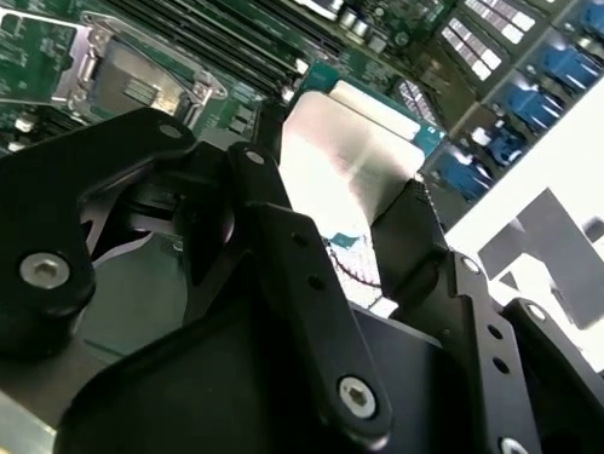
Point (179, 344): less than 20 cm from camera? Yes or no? Yes
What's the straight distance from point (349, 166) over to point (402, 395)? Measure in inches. Approximately 3.2 in.
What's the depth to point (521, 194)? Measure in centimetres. The depth is 18.7 cm.
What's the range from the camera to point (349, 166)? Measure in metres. Maybe 0.146 m.
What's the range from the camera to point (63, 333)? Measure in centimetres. The camera is 6.4 cm from point (63, 333).
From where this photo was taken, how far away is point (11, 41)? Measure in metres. Point (11, 41) sits about 0.298 m away.
